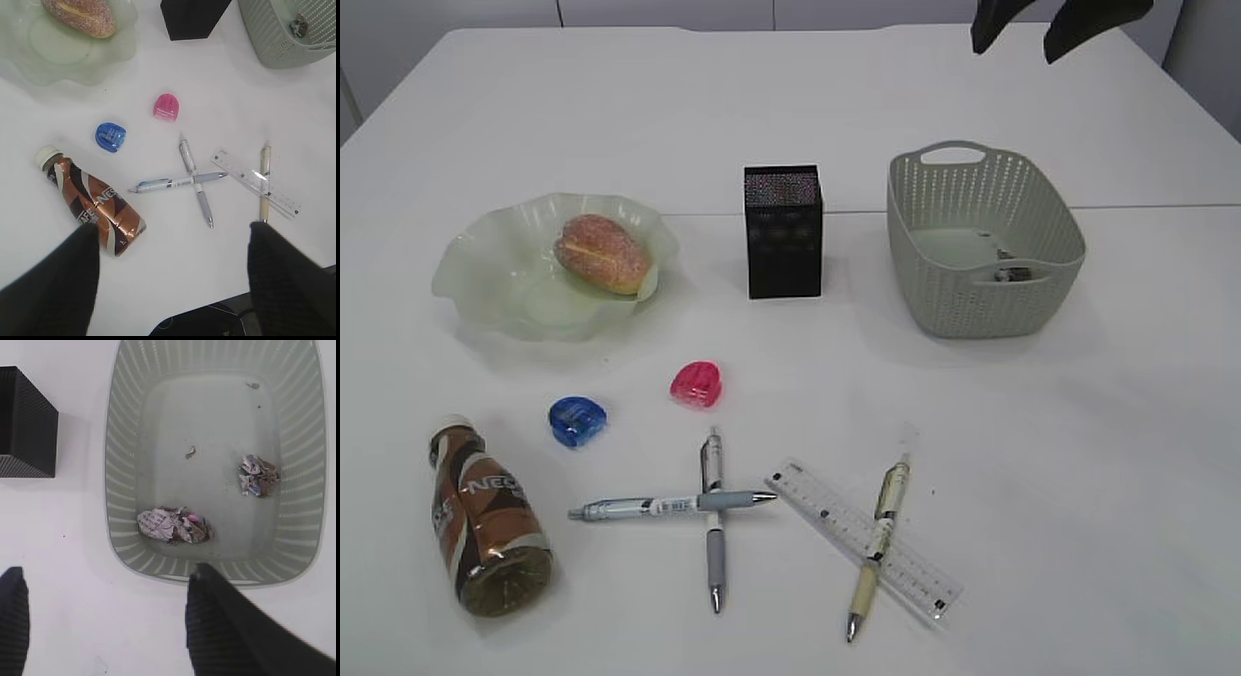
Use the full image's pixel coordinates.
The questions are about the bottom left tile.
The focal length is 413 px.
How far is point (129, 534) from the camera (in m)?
0.359
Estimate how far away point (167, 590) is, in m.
0.384
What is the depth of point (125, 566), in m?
0.300
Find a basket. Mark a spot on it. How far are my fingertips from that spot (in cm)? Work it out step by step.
Where the fingertips would meet: pixel (104, 576), depth ≈ 12.1 cm
Basket: pixel (124, 431), depth ≈ 36.9 cm
Forward = object depth - fingertip depth = 36.9 - 12.1 = 24.8 cm
Right of the fingertips ≈ 1.5 cm
Down from the fingertips ≈ -7.8 cm
Straight-line distance = √(forward² + right² + down²) = √(24.8² + 1.5² + (-7.8)²) = 26.0 cm
